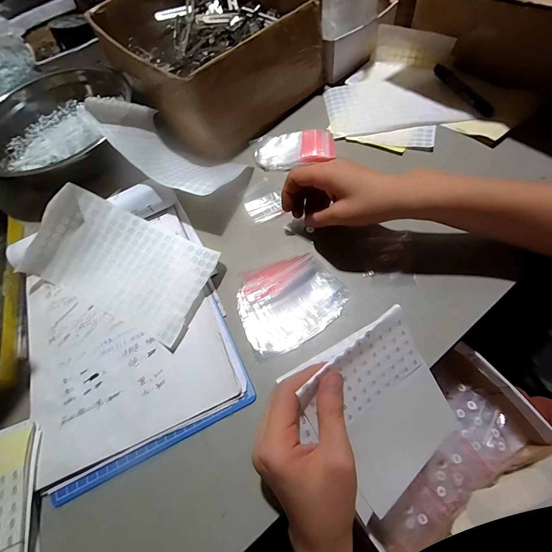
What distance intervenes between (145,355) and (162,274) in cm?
9.8

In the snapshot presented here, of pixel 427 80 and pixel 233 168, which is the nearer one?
pixel 233 168

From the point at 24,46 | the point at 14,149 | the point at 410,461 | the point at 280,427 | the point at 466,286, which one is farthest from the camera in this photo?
the point at 24,46

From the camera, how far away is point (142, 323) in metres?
0.359

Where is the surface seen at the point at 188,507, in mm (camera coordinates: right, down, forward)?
(-79, 208, 277)

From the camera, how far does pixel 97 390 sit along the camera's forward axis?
326mm

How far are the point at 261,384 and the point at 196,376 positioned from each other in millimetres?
69

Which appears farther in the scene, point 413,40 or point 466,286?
point 413,40

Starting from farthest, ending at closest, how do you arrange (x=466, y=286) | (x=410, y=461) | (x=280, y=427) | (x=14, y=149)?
1. (x=14, y=149)
2. (x=466, y=286)
3. (x=410, y=461)
4. (x=280, y=427)

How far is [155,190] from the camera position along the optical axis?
40.8 centimetres

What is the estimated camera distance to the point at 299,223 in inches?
15.83

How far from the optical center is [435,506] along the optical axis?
0.354 meters

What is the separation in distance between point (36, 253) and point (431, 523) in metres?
0.561

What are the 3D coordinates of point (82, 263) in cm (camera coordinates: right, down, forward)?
(-24.8, -1.6, 39.7)

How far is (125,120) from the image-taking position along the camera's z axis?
0.447 meters

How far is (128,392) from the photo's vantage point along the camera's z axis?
32.3 cm

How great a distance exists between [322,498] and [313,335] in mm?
152

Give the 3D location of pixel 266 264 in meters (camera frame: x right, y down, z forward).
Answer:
(-0.011, -0.014, 0.381)

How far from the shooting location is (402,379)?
300mm

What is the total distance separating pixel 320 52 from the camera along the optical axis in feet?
1.609

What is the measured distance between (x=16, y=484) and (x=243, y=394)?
8.38 inches

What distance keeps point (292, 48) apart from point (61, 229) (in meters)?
0.405
